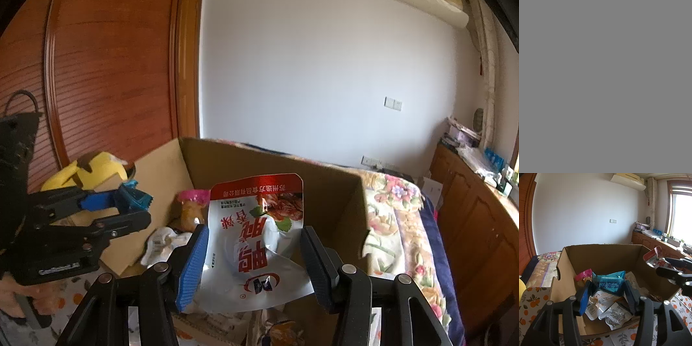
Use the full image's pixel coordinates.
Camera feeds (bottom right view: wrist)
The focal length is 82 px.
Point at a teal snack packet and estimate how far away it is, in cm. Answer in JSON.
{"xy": [610, 283], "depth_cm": 10.7}
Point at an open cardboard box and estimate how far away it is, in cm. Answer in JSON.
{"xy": [603, 255], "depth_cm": 28.4}
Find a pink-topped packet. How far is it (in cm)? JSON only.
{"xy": [583, 275], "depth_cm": 23.9}
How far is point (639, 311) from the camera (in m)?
0.06
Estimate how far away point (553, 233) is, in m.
1.42
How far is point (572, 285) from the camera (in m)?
0.20
